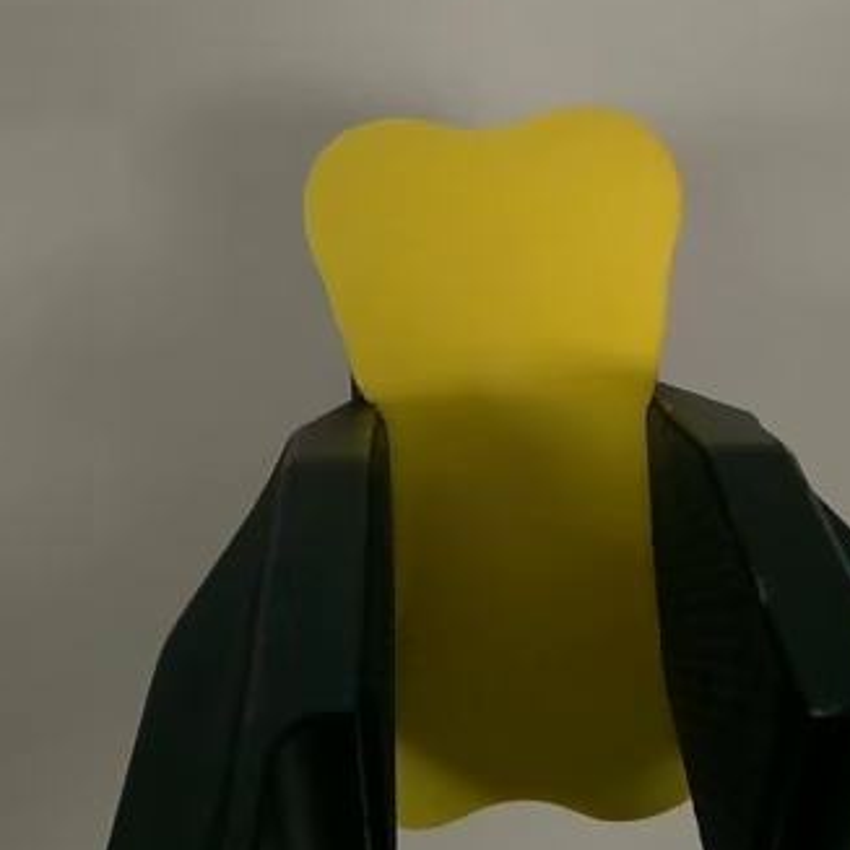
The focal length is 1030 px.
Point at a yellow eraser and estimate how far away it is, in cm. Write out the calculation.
Pixel: (505, 466)
Endpoints: (489, 128), (514, 798)
Apparent size = sqrt((514 - 489)^2 + (798 - 128)^2) = 670 px
Physical size ≈ 6.0 cm
Depth = focal length * physical size / apparent size = 1030 * 6.0 / 670 = 9.2 cm
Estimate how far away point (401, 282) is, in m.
0.096
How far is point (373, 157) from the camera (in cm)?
9.8
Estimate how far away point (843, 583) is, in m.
0.067
